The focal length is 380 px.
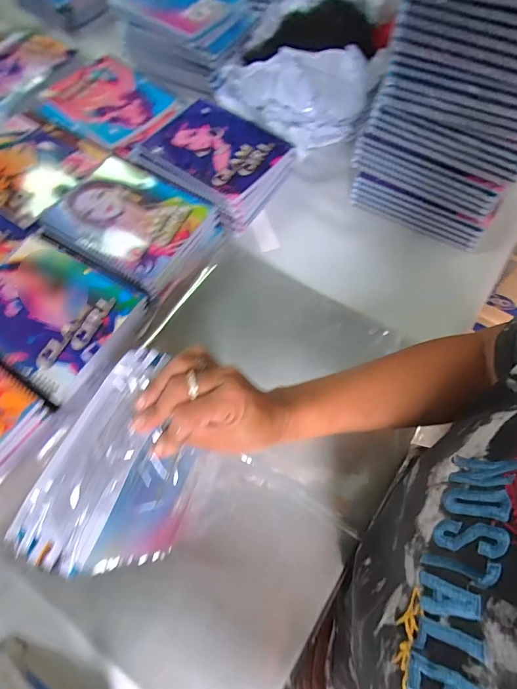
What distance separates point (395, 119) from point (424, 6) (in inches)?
4.68

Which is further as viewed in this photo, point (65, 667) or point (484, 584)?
point (65, 667)

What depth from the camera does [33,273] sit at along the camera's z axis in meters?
0.503

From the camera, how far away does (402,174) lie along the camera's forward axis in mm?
529

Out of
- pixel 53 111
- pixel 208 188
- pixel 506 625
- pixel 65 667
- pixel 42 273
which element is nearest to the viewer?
pixel 506 625

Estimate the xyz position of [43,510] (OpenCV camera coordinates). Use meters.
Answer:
(-0.147, 0.114, 0.262)

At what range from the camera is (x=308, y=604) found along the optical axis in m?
0.393

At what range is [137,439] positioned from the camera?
0.908ft

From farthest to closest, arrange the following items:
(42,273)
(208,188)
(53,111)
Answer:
(53,111)
(208,188)
(42,273)

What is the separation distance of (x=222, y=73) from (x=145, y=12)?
0.536 ft

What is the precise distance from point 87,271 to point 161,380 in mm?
295

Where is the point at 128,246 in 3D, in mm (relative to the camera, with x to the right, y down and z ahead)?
(-174, -132, 513)

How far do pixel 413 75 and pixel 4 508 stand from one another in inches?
26.36

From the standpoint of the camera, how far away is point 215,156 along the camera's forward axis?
578 mm

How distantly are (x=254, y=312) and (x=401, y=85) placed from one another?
0.319m

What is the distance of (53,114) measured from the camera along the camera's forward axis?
2.075 ft

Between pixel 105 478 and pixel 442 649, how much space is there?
0.731ft

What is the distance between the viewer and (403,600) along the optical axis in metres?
0.235

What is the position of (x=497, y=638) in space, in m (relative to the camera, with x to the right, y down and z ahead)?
(0.104, 0.128, 0.166)

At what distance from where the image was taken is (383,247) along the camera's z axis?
1.886 feet

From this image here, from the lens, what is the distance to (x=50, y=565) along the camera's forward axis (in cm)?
24.4

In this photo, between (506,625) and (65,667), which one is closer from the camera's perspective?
(506,625)

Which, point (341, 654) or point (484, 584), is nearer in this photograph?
point (484, 584)
